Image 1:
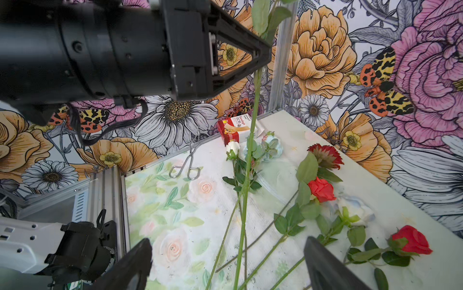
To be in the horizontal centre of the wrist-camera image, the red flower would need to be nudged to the left.
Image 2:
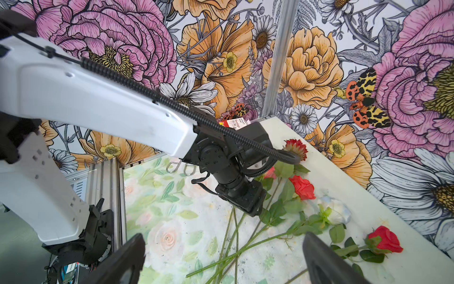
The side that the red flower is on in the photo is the right.
